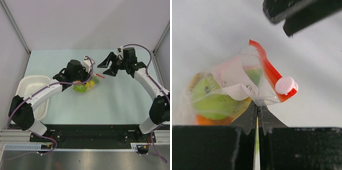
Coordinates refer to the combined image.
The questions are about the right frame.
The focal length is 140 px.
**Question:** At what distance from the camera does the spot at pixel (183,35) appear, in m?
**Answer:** 0.352 m

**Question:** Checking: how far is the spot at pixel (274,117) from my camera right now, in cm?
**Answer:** 9.8 cm

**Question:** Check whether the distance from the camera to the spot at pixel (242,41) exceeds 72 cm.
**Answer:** no

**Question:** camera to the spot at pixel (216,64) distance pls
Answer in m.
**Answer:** 0.340 m

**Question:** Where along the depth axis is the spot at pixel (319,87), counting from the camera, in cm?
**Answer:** 34.3 cm

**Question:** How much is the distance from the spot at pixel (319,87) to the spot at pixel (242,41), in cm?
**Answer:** 22.6 cm

